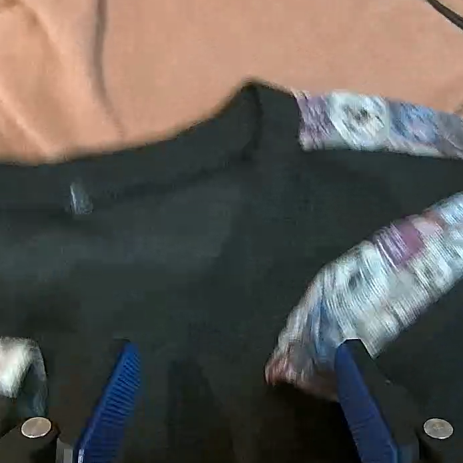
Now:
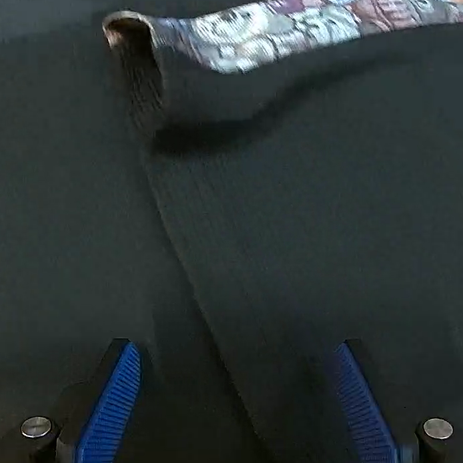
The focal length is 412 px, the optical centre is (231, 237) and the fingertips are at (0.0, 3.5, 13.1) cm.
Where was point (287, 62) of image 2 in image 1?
[411, 327]
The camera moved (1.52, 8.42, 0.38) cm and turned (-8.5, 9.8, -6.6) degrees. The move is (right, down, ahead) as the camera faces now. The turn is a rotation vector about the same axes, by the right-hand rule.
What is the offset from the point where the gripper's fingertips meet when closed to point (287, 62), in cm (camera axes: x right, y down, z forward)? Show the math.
Match in image 1: (411, 327)
Lens distortion: too large to triangulate
Depth ≈ 14.1 cm
Right of the camera ≈ 2.0 cm
Down from the camera ≈ -6.5 cm
From the fingertips = (right, down, depth) - fingertips = (2.0, -6.5, 14.1) - (0.0, 3.5, 13.1) = (2.0, -10.0, 1.0) cm
If I closed now, would that point be between the fingertips? no
